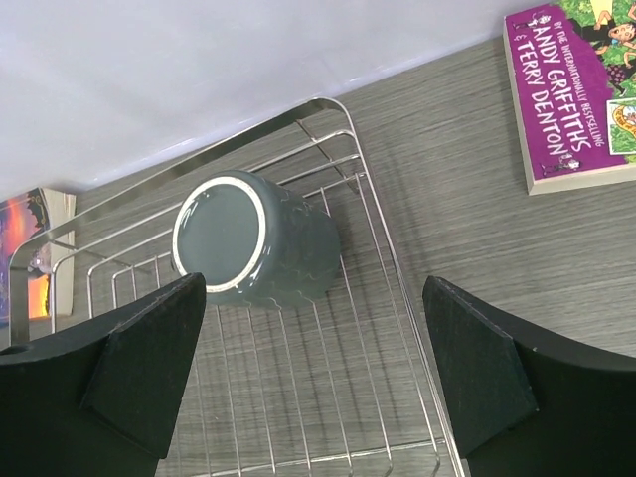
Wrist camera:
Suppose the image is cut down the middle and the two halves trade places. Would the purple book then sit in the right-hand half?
no
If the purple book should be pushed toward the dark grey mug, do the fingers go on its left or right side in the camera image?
right
